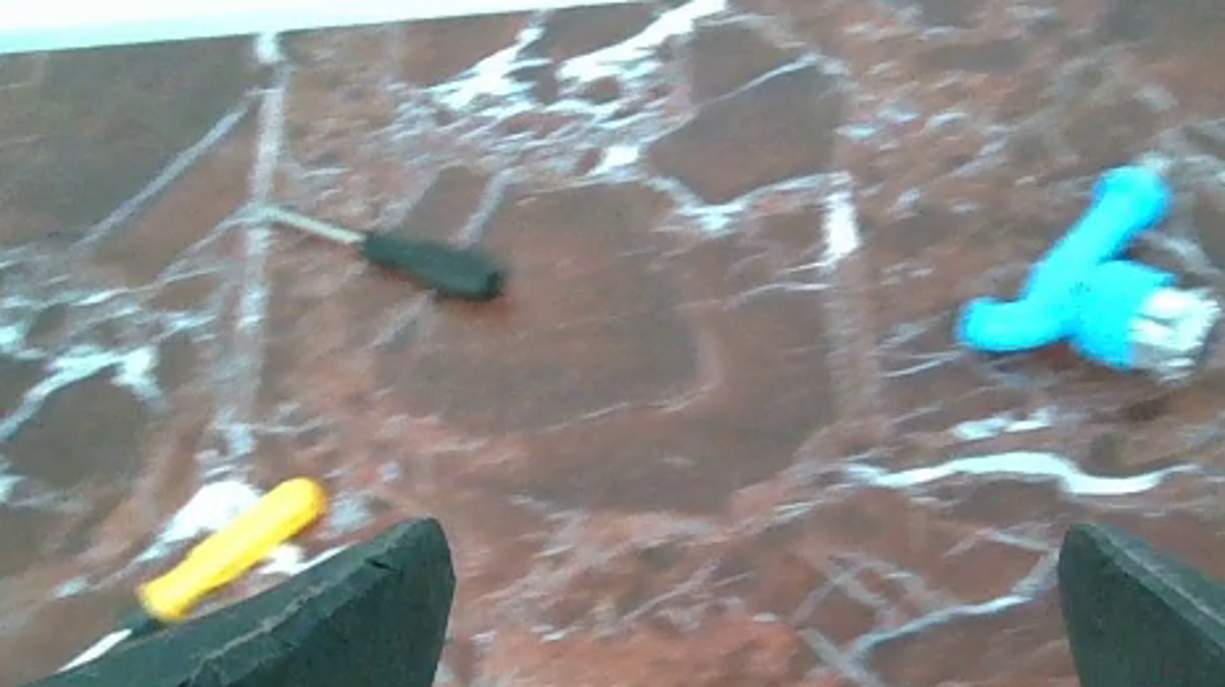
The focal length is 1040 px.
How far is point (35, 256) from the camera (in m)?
0.518
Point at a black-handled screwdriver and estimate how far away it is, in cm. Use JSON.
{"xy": [451, 269], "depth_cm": 45.4}
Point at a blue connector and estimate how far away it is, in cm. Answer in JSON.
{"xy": [1126, 317], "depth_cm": 36.8}
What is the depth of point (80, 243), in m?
0.517
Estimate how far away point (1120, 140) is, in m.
0.446
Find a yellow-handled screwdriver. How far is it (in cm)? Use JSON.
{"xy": [164, 598], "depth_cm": 39.6}
